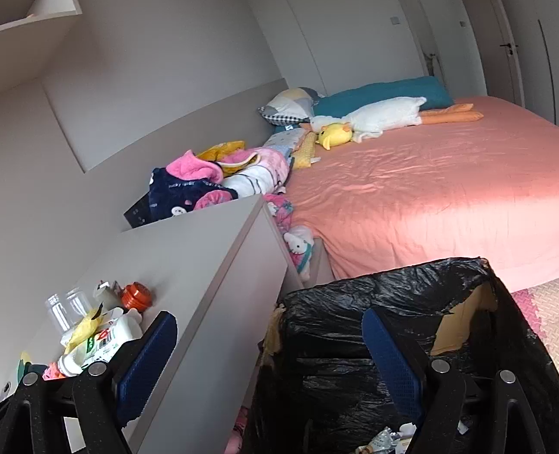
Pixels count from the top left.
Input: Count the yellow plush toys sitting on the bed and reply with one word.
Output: One
Input: Tell me the distance between the camera and the bin near column 338, row 369. Report lengths in inches.
Output: 15.3
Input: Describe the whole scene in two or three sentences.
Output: A bedroom is seen from a gripper, with a bed covered in a pink sheet and pillows piled at its far end. In front of the bed is an open container lined with a black plastic bag, with a few bits of rubbish at the bottom. To the left, a pale surface holds a heap of colourful fabric and a cluster of small items.
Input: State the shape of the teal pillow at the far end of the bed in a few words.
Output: A long, rounded rectangle
Input: What's the camera's distance to the spot at pixel column 277, row 263 (inches)?
Output: 21.1
Input: Give me the depth of the spot at pixel column 167, row 89. Report lengths in inches.
Output: 38.8
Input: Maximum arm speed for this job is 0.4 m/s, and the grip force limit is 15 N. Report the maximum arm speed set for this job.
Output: 0.4 m/s
